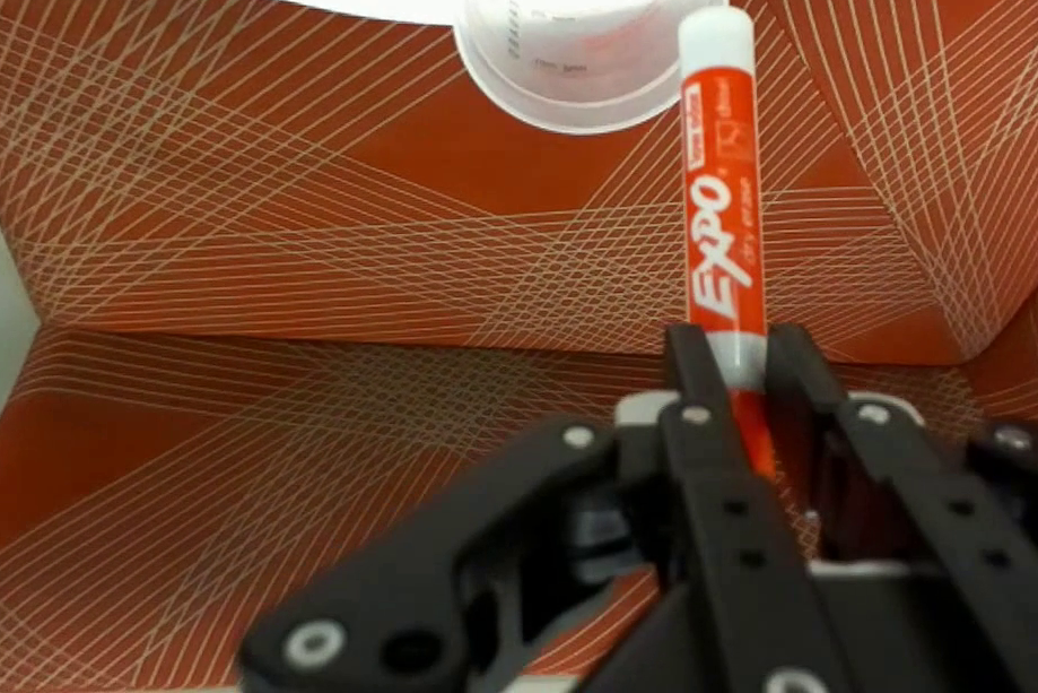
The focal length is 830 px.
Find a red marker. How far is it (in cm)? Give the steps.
Pixel: (715, 33)
Endpoints: (687, 244), (760, 240)
Span in pixels = sqrt((760 - 687)^2 + (244 - 240)^2) = 73 px
Physical span ≈ 1.5 cm
Depth = focal length * physical span / span in pixels = 830 * 1.5 / 73 = 17.1 cm
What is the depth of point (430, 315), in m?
0.910
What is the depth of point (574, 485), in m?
0.111
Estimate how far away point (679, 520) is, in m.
0.101
